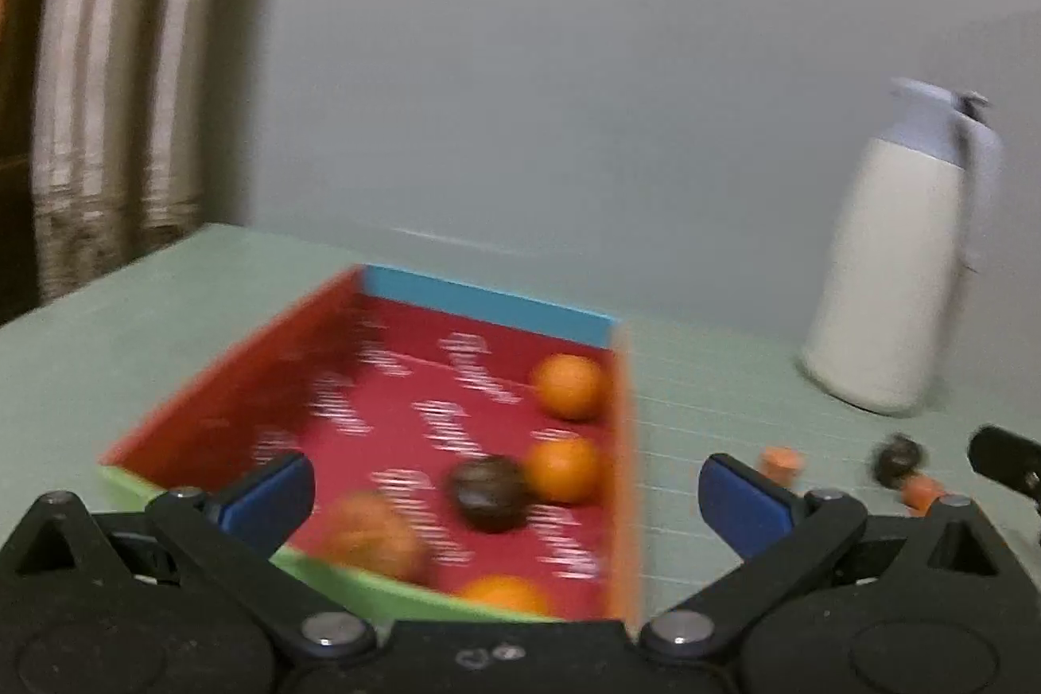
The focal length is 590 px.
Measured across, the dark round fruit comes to 1.3in.
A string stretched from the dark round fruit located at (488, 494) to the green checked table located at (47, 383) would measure 10.3in.
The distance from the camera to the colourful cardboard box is 8.6in.
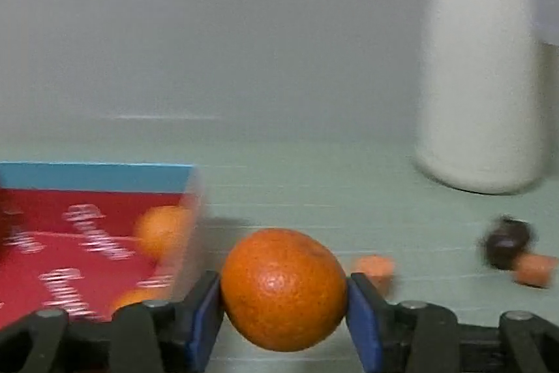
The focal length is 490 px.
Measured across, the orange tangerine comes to 1.4in.
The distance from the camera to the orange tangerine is 5.1in.
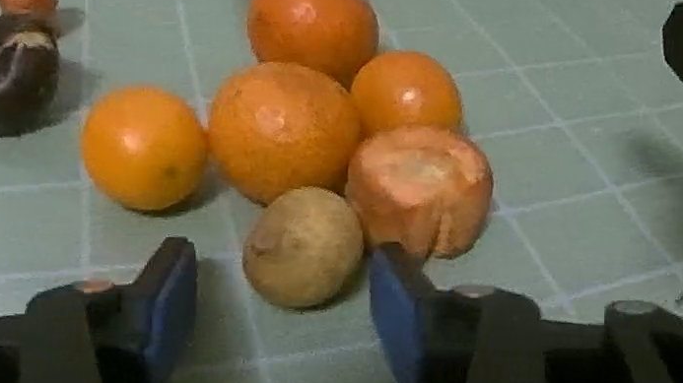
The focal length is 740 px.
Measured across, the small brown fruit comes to 1.1in.
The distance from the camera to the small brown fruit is 6.0in.
